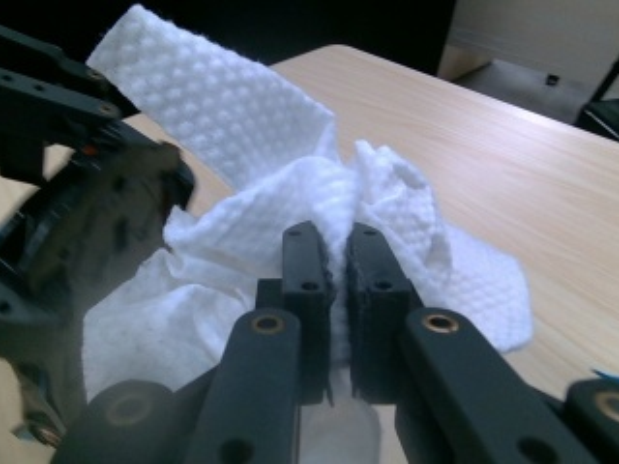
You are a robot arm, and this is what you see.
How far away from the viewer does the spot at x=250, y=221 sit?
101 millimeters.
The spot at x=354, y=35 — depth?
1072 millimeters.
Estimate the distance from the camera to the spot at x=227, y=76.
117 millimeters.
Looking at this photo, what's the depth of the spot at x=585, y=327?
252 millimeters.
